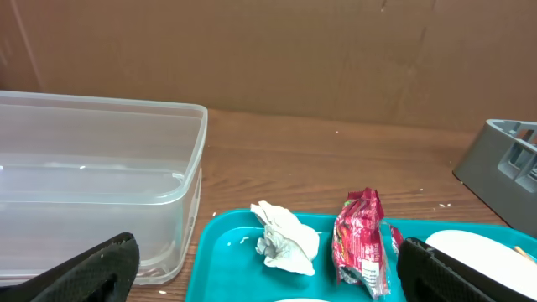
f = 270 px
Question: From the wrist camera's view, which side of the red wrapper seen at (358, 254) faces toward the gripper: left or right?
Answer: Left.

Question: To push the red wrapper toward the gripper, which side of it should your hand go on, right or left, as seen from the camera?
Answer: Right.

